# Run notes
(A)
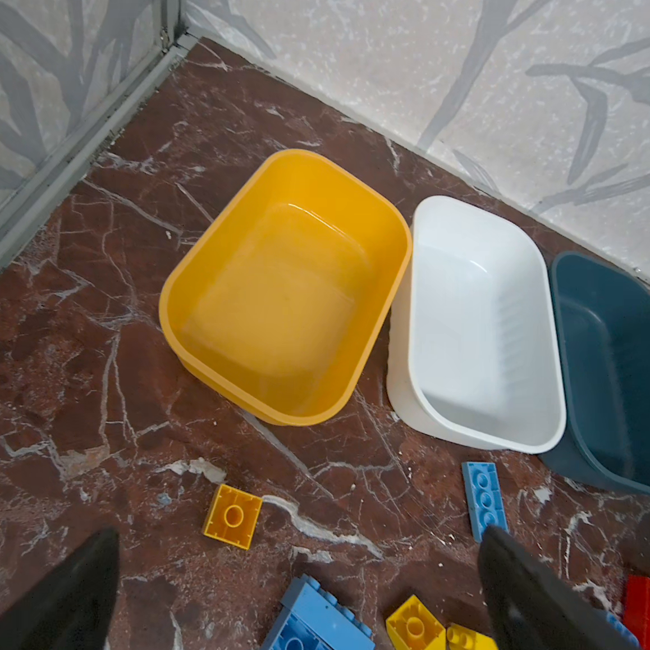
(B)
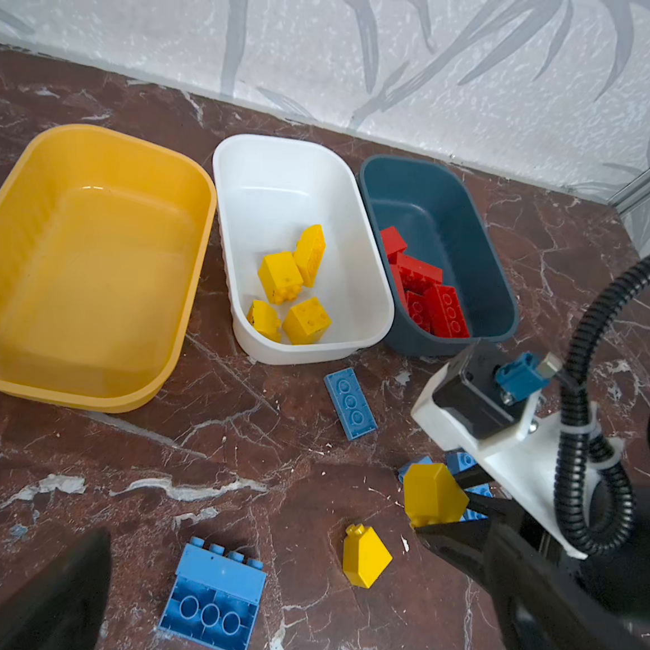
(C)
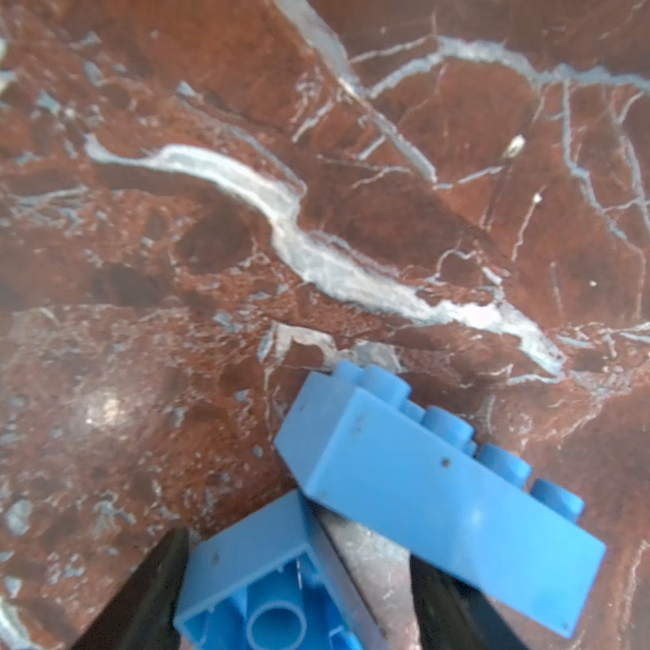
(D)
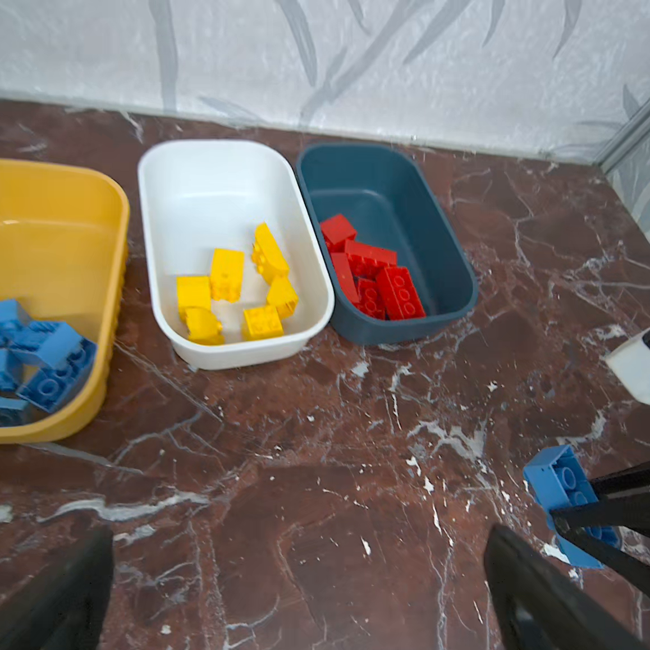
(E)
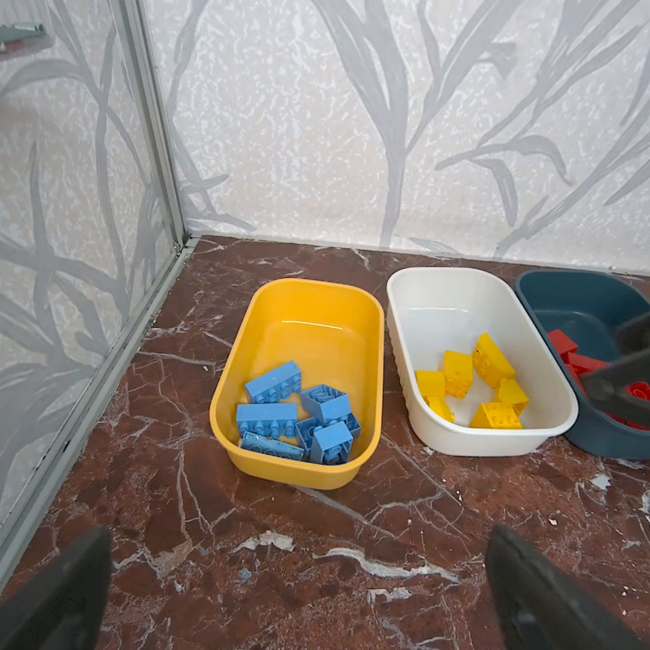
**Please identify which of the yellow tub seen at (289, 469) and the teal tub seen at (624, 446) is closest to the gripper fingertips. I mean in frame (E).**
the yellow tub

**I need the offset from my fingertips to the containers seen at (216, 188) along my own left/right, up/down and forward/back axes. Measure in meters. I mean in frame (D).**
left 0.094 m / up 0.032 m / forward 0.429 m

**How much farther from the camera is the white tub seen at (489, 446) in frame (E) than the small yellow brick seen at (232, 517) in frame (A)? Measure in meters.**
0.101 m

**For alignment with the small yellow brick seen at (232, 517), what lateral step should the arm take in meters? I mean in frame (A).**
left 0.044 m

